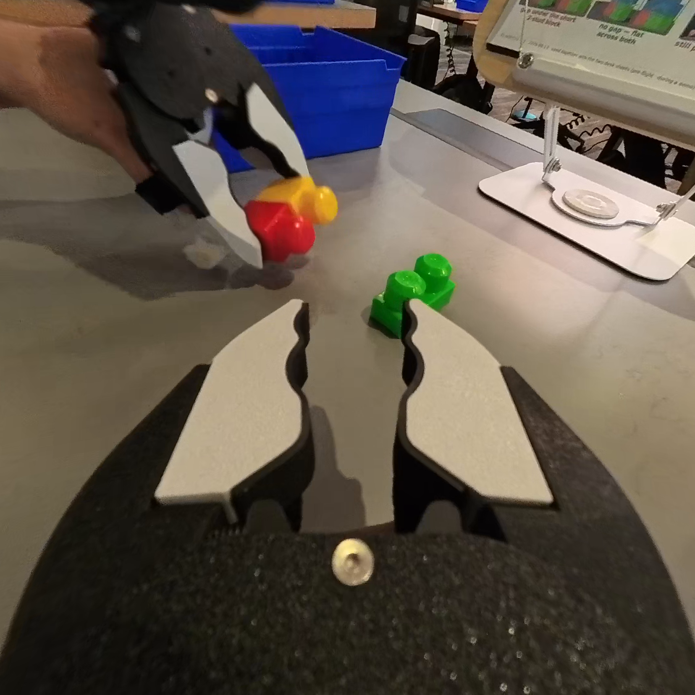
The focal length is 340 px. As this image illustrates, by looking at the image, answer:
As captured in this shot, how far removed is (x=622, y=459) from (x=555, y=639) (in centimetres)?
20.8

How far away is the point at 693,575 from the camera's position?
16.4 cm

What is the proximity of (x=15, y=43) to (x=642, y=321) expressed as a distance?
1.528 feet

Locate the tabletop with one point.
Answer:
[521,361]

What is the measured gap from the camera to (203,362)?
221 mm

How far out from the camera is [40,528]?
161 mm

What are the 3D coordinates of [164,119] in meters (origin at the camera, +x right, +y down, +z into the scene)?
(-0.101, -0.128, 0.183)

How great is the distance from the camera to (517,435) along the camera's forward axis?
0.07m

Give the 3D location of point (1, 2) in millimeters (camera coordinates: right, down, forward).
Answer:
(-465, -468, 440)

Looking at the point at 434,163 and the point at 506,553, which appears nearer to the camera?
the point at 506,553

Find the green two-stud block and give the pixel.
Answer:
(412, 294)

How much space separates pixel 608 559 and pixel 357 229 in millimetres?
317

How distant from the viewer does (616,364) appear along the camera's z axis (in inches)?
9.58

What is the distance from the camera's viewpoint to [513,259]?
0.32 meters

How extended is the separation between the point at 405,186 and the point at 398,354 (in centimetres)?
25.9

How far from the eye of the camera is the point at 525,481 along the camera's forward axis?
0.214 ft

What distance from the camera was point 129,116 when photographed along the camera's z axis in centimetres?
17.3

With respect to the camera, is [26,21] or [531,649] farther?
[26,21]

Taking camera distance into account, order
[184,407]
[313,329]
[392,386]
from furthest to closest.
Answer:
1. [313,329]
2. [392,386]
3. [184,407]
